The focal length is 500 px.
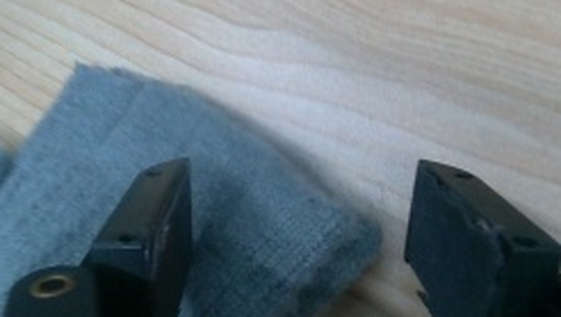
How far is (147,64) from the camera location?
15.4cm

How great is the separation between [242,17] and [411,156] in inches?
2.69

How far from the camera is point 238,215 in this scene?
0.314 ft

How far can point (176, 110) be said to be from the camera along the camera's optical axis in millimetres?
116

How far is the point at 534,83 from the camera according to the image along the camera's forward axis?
12.8cm

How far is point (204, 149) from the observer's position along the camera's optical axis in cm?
10.7

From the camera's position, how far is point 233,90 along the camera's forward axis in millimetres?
144

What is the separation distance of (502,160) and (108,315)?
0.10m

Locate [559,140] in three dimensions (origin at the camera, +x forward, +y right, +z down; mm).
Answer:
(121, 66, -4)

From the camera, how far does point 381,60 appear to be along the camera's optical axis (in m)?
0.14

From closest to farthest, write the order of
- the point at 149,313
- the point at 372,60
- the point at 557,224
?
1. the point at 149,313
2. the point at 557,224
3. the point at 372,60

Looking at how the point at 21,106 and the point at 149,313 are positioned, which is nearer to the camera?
the point at 149,313

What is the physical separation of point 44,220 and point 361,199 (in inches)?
2.94

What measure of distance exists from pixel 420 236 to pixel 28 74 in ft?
0.45

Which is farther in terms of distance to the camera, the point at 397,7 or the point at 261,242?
the point at 397,7

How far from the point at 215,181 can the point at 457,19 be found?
0.09m

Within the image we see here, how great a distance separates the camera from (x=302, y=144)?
13.3cm

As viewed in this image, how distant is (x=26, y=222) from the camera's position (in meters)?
0.11

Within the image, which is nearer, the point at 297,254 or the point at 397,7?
the point at 297,254

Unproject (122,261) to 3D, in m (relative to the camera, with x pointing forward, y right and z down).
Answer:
(0.067, -0.022, 0.014)

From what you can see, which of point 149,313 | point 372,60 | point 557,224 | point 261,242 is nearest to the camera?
point 149,313

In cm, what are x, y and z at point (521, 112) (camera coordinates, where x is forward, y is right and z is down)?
(12.5, 5.9, -1.1)

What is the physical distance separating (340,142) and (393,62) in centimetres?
2.7
